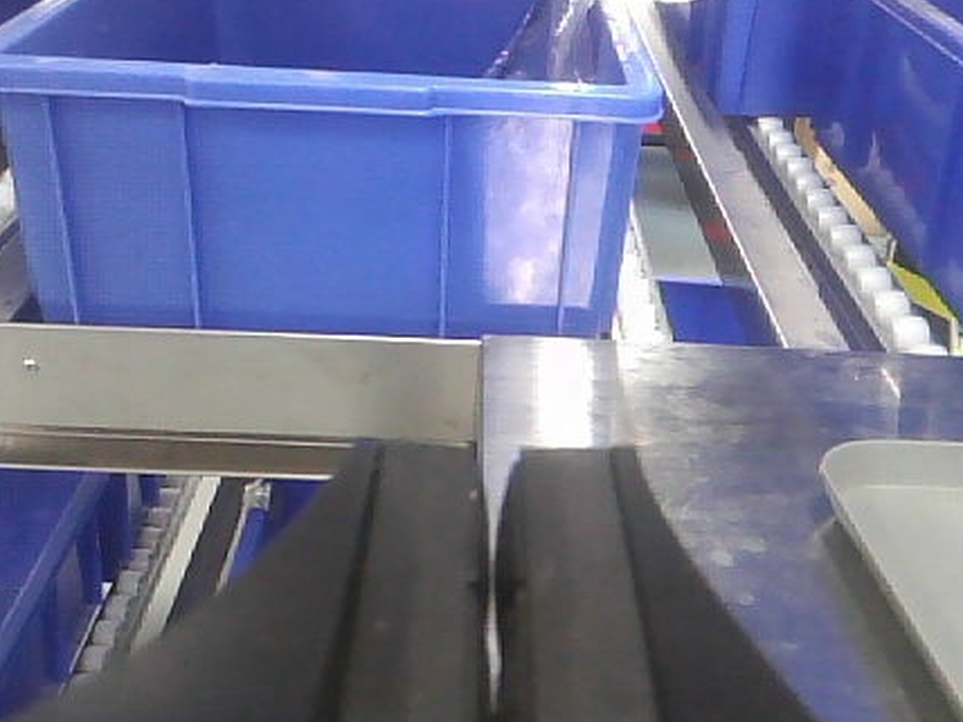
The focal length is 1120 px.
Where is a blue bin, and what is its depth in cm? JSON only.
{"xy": [262, 138], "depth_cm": 56.3}
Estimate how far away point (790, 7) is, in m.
1.01
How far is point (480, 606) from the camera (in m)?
0.09
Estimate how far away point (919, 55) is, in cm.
76.2
